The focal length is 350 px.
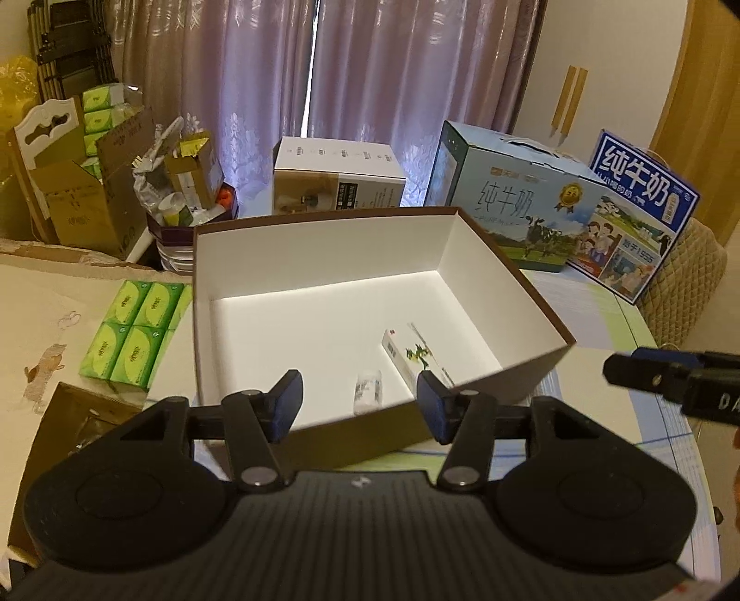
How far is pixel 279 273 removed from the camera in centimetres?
42.7

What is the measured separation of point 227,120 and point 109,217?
76.9 centimetres

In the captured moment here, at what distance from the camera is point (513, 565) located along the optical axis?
0.118 ft

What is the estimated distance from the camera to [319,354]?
38.9 cm

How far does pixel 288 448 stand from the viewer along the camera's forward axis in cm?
21.6

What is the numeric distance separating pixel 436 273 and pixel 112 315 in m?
0.640

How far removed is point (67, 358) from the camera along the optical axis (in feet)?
1.879

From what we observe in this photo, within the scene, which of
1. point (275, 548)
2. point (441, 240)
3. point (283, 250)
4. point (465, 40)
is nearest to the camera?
point (275, 548)

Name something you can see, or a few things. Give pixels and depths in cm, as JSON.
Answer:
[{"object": "box", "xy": [319, 245], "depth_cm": 41.8}, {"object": "green packs", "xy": [134, 333], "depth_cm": 56.1}, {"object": "bottle", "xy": [368, 393], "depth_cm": 33.6}]

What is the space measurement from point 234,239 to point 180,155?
70.5 centimetres

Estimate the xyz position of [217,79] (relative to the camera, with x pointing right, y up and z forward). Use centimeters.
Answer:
(-61.3, 91.2, 117.2)

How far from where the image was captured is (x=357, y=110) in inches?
49.83

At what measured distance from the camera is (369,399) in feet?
1.088

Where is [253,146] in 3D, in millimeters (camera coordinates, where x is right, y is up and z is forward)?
(-482, 659, 1393)

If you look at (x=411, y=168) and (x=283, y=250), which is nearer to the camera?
(x=283, y=250)

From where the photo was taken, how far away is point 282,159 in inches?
17.53

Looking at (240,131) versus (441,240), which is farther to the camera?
(240,131)

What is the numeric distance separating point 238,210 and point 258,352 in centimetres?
86.6
